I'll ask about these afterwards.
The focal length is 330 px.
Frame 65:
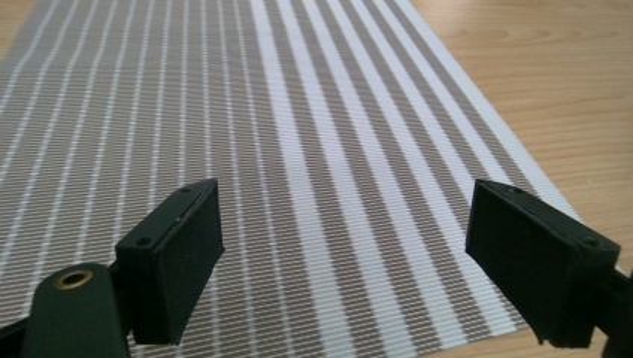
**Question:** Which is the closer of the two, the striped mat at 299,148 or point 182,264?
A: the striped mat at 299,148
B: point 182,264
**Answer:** B

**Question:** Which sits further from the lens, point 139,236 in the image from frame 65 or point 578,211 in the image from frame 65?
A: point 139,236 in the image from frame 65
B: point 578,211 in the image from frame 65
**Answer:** B

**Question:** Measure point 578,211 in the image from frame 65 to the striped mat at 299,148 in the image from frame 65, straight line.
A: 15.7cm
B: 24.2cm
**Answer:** A

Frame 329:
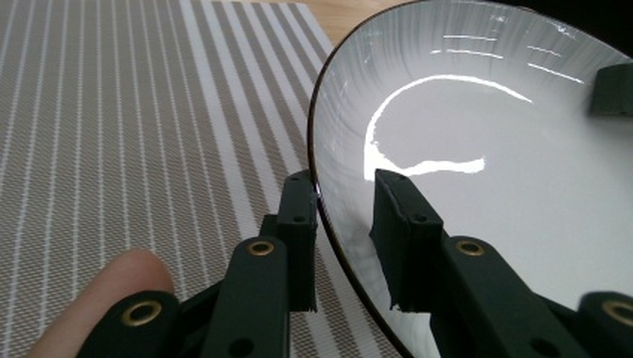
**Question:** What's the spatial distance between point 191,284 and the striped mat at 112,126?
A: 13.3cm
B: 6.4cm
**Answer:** A

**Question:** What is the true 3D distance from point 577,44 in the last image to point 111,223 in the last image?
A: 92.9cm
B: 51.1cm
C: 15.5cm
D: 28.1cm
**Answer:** D

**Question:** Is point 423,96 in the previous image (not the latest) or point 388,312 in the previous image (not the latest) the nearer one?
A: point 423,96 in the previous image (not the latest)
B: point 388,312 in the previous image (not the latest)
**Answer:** B

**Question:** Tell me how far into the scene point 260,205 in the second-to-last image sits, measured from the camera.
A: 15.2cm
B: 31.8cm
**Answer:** A

